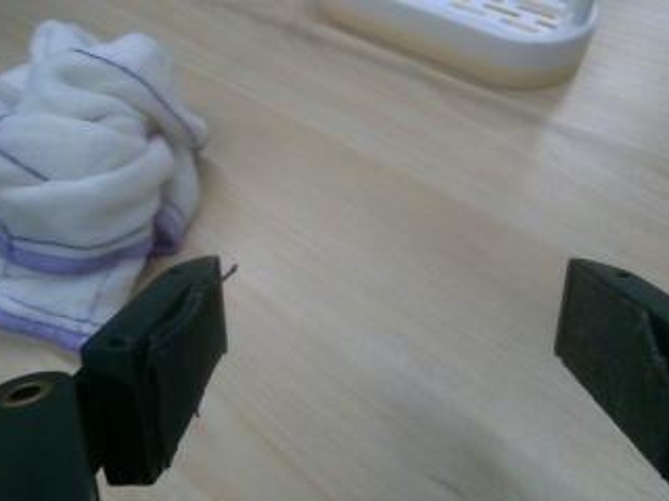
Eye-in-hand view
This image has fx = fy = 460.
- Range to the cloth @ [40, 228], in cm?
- 15.6 cm
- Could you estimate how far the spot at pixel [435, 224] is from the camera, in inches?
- 7.2 in
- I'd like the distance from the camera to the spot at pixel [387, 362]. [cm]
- 15.1 cm
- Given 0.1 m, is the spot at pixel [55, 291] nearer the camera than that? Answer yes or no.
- no
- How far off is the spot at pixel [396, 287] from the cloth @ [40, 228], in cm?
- 12.4 cm
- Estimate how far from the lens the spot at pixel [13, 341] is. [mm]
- 170 mm
